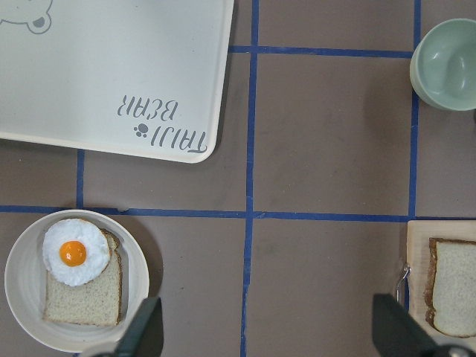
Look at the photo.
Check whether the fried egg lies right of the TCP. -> No
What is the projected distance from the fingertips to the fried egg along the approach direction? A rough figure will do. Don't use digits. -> Thirty centimetres
